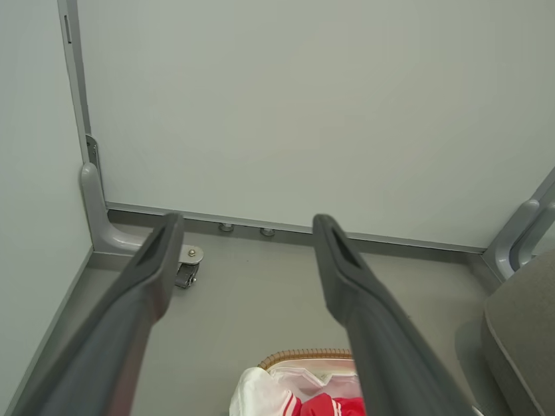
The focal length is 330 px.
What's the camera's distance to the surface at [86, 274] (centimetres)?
61.8 cm
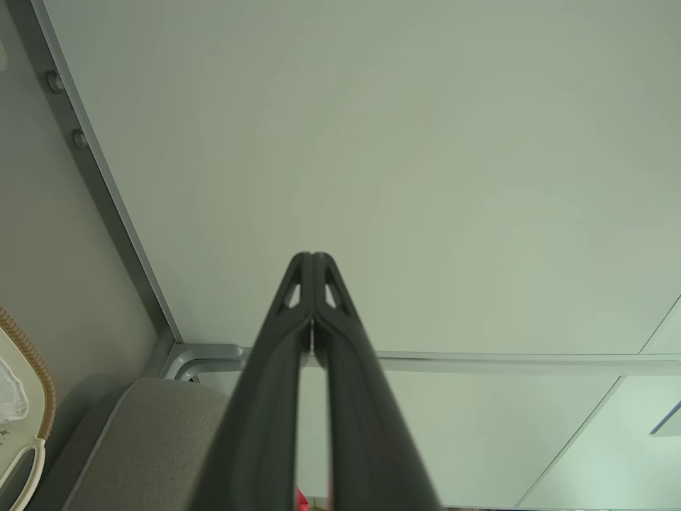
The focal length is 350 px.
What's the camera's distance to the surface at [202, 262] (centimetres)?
71.6 cm
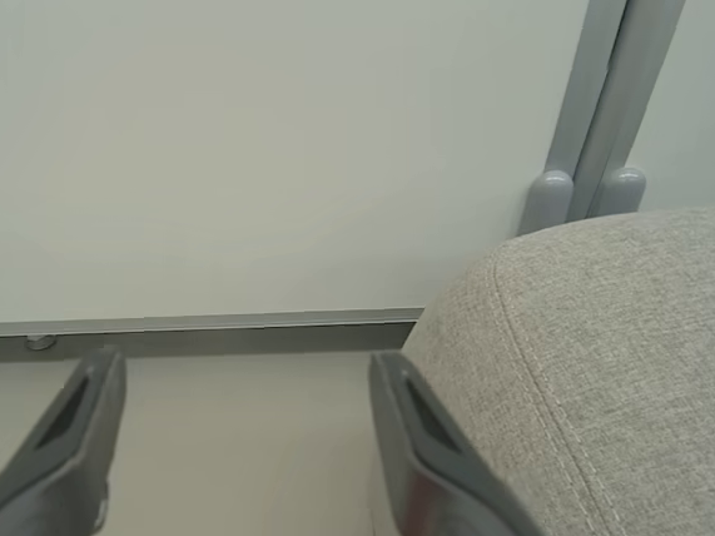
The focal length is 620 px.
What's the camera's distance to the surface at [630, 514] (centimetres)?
21.6 cm
